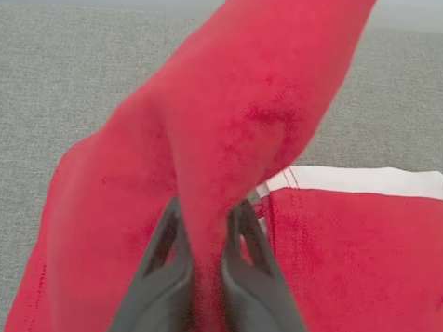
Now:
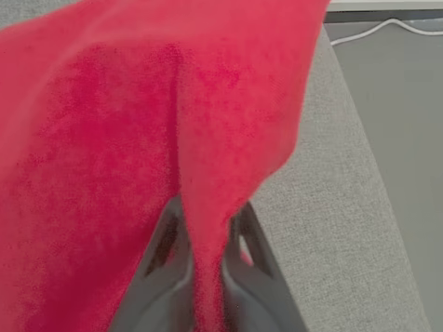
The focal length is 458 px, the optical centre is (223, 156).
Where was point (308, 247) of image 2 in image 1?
out of view
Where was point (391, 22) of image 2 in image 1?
out of view
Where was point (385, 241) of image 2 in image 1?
out of view
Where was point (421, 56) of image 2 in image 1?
out of view
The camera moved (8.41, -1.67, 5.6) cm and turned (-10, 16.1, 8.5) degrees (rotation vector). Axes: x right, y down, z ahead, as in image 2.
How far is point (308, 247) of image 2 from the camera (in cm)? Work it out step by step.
Match in image 1: out of view, so can't triangulate
Estimated depth ≈ 28.7 cm
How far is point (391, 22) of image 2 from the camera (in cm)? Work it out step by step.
Match in image 1: out of view, so can't triangulate
Estimated depth ≈ 83.3 cm
